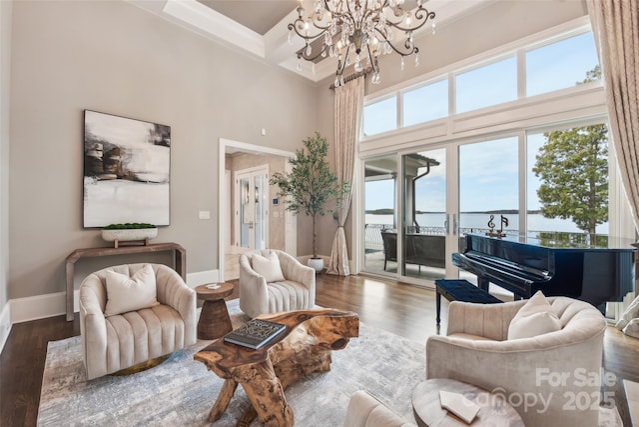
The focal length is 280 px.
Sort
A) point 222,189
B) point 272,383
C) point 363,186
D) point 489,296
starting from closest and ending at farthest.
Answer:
point 272,383
point 489,296
point 222,189
point 363,186

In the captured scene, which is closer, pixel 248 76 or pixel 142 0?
pixel 142 0

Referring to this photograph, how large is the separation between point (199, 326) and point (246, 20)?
4608 mm

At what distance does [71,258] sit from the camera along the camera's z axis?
3.18 metres

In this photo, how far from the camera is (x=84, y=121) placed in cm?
352

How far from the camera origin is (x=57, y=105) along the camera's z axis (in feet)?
11.0

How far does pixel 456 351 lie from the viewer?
1279mm

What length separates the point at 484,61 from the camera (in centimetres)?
402

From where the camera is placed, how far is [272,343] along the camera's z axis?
65.4 inches

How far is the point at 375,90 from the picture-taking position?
5273 mm

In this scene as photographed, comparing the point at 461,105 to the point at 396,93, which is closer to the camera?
the point at 461,105

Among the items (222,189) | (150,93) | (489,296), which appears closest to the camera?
(489,296)

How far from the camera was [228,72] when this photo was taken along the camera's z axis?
4848mm

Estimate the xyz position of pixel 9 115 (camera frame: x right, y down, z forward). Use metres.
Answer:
(-3.38, -1.07, 3.08)

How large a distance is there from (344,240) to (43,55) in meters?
5.01

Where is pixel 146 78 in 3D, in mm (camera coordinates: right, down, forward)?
(-2463, -1917, 4016)

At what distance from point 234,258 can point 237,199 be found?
1.99 metres

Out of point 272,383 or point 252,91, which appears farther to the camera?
point 252,91

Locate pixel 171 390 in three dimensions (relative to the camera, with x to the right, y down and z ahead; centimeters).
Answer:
(-102, 122, 194)

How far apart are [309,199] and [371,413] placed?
16.4 ft

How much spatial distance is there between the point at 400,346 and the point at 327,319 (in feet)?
3.13

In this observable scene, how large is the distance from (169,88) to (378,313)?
4357mm

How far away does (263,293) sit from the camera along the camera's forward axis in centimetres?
285
